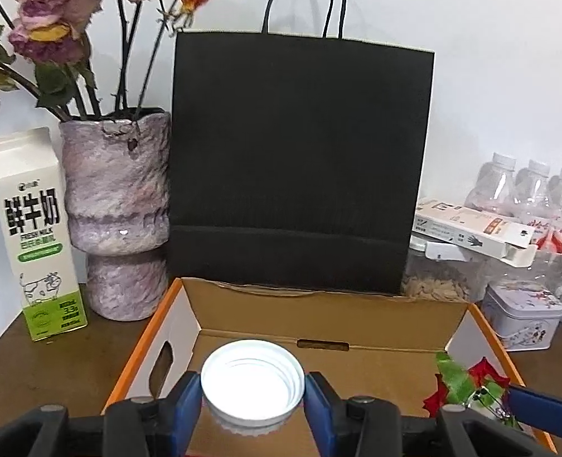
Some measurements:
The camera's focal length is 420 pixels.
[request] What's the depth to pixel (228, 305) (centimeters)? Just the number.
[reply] 44.2
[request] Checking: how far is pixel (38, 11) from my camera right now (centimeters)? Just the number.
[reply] 25.7
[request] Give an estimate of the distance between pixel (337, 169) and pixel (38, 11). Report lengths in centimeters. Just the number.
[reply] 30.9
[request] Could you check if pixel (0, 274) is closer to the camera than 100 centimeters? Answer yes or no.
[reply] Yes.
